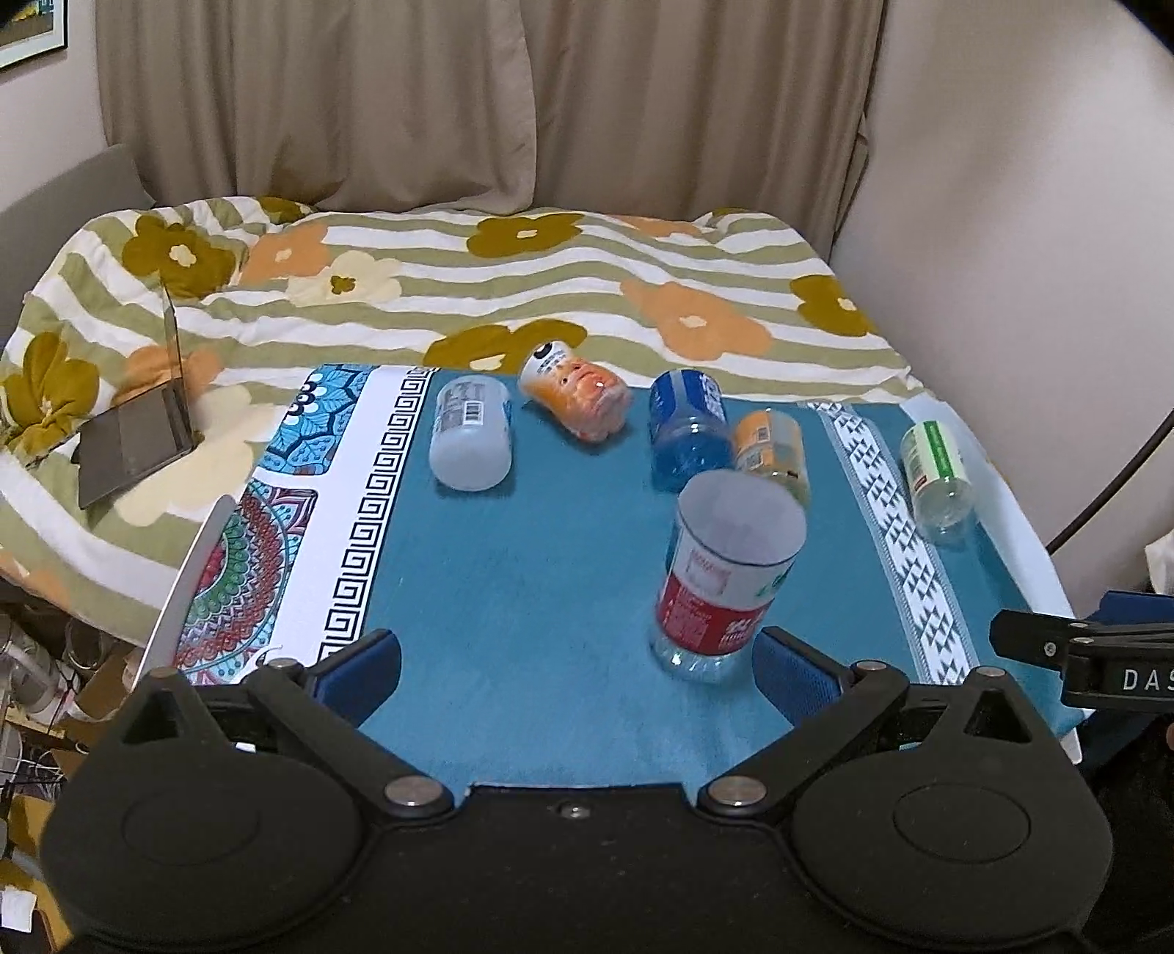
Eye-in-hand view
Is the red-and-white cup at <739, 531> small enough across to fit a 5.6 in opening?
Yes.

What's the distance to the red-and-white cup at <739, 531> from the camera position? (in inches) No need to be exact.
10 in.

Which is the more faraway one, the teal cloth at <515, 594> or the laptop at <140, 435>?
The laptop.

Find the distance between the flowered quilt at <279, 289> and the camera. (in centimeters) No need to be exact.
96 cm.

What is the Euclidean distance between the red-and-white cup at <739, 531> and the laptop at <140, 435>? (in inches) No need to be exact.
34 in.

